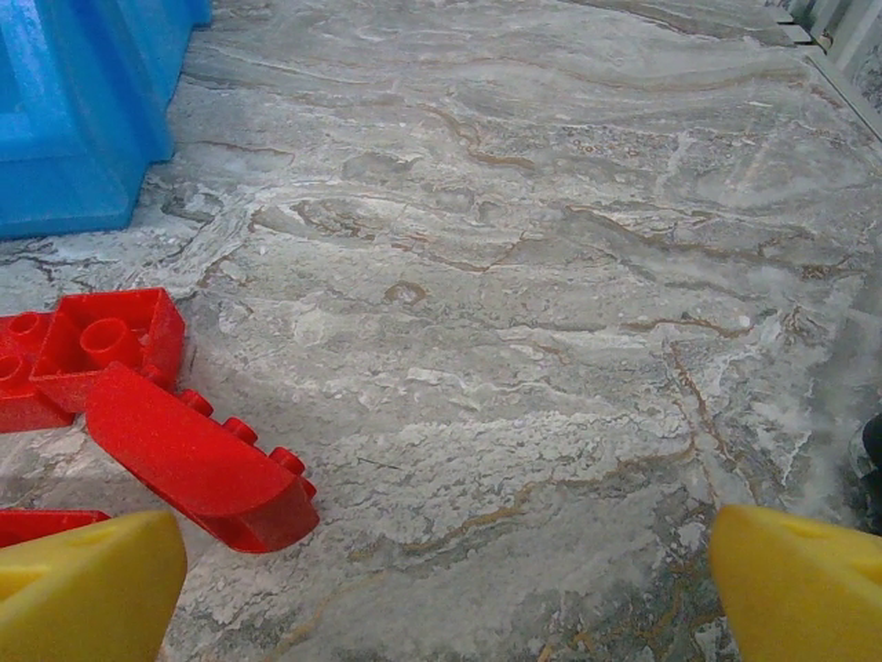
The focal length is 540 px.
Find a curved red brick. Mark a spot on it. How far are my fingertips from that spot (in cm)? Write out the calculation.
Where the fingertips would meet: at (448, 535), depth ≈ 9.3 cm
Curved red brick: at (200, 469), depth ≈ 12.5 cm
Forward = object depth - fingertip depth = 12.5 - 9.3 = 3.2 cm
Right of the fingertips ≈ -5.8 cm
Down from the fingertips ≈ -0.3 cm
Total distance = √(forward² + right² + down²) = √(3.2² + (-5.8)² + (-0.3)²) = 6.6 cm
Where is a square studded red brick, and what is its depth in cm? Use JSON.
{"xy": [110, 345], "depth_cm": 16.4}
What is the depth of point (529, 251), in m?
0.214
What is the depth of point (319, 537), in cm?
14.7
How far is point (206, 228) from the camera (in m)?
0.220
